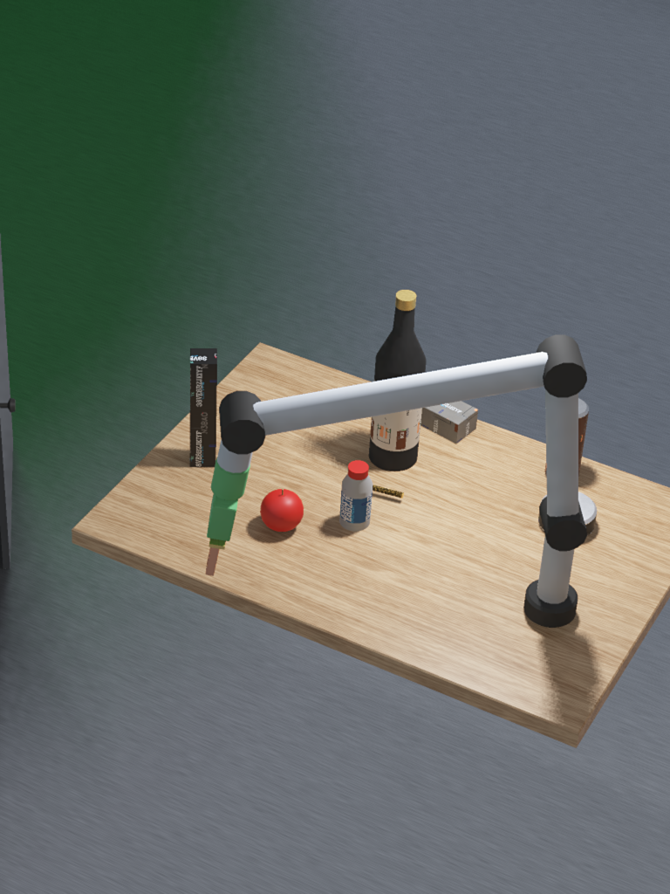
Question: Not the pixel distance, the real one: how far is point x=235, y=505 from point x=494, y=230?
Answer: 2.7 m

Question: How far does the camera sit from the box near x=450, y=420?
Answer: 3.3 m

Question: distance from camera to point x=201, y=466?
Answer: 3.2 m

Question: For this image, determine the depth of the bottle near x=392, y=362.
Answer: 3.1 m

